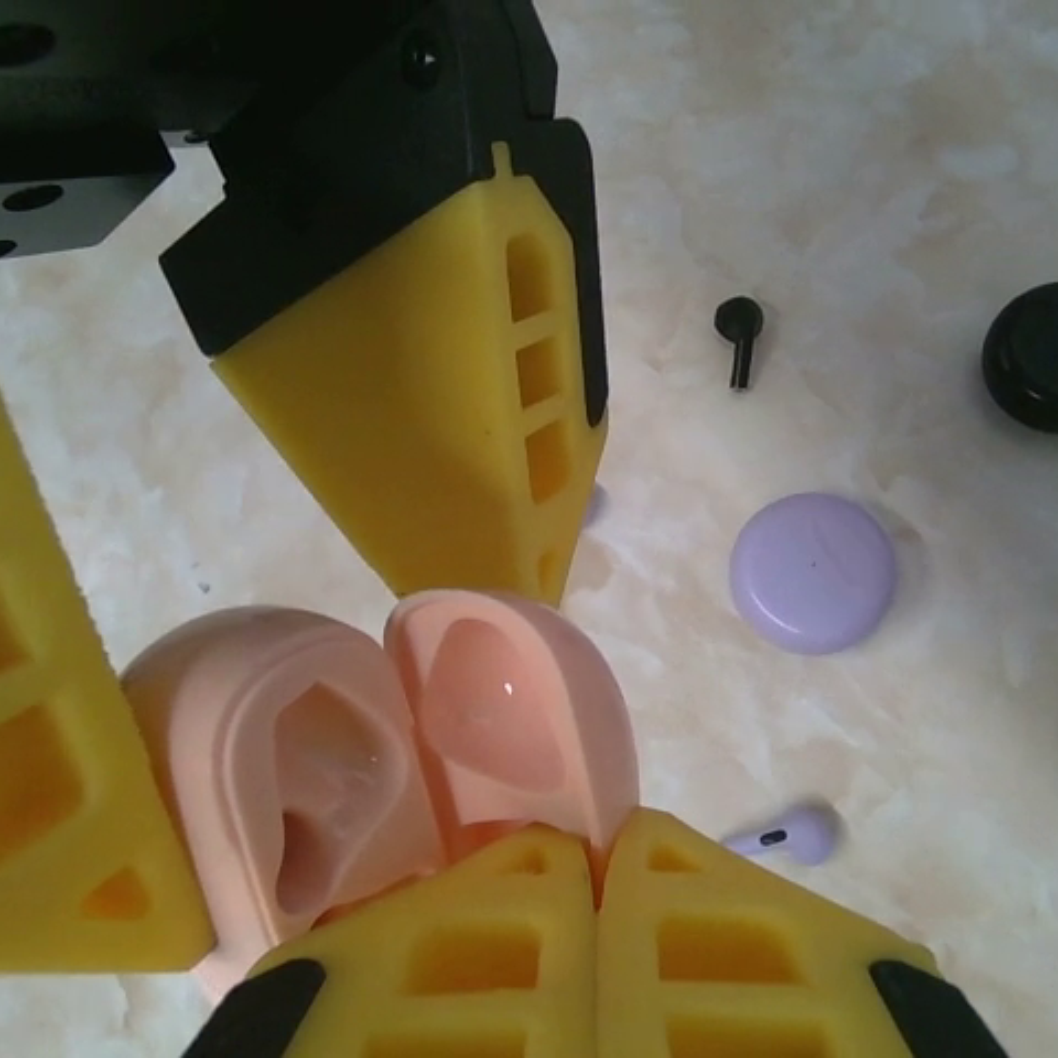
Query: Does a 84 mm opening suffice to grasp the purple disc seen at (812, 556) across its width?
Result: Yes.
Query: what is distance between the purple disc seen at (812, 556) and the pinkish earbud seen at (807, 832)
Tell me briefly.
Result: Just about 78 mm.
